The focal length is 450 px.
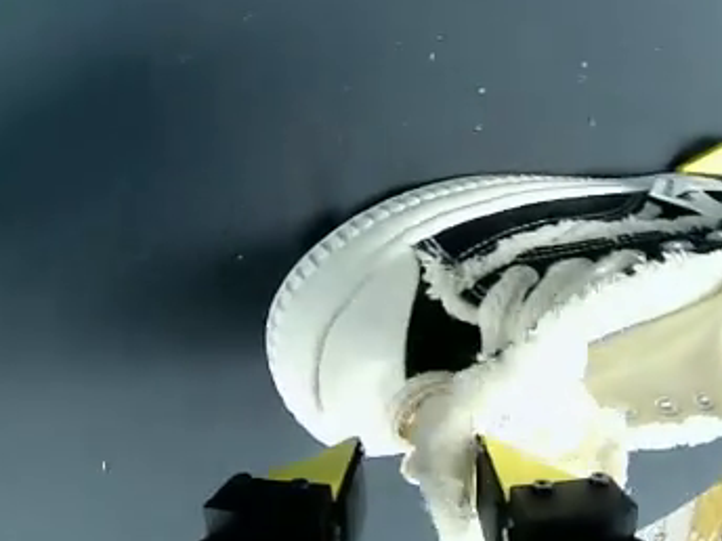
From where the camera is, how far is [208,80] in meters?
0.158

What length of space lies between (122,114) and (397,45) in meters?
0.116

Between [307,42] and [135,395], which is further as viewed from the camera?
[135,395]

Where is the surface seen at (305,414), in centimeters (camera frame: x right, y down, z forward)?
(-2.3, 5.5, 16.6)

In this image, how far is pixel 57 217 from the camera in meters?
0.160

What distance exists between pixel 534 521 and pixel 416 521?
0.622 feet

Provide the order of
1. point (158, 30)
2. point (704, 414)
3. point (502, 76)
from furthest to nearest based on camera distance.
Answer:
point (502, 76) > point (158, 30) > point (704, 414)

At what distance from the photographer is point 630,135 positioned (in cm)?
18.8

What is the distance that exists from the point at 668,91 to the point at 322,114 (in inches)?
7.25

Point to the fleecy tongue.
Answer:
(460,422)

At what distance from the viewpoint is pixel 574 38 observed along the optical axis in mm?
172

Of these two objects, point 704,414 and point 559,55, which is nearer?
point 704,414

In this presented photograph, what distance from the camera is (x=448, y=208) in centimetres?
15.9

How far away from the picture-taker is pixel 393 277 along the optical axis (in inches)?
6.37

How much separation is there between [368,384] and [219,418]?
0.080m

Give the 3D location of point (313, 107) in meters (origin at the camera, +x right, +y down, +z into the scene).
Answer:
(-0.020, -0.064, 0.167)

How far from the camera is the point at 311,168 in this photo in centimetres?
17.3

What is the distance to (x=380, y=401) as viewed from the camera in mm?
165
